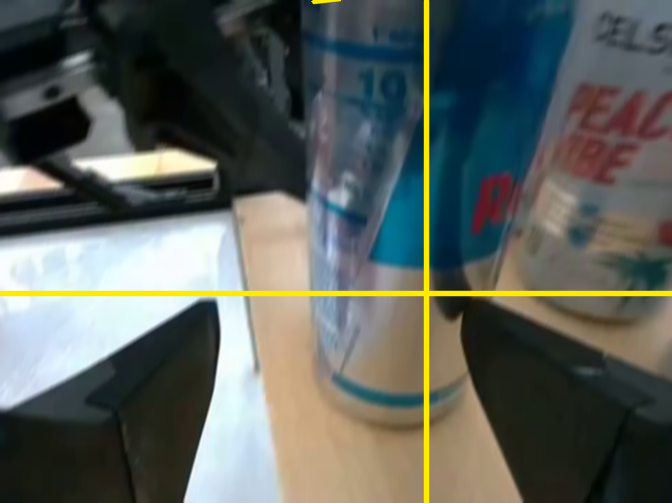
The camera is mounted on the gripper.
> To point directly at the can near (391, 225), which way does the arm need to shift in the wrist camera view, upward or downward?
up
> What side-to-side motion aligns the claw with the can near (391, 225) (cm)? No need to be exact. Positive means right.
1
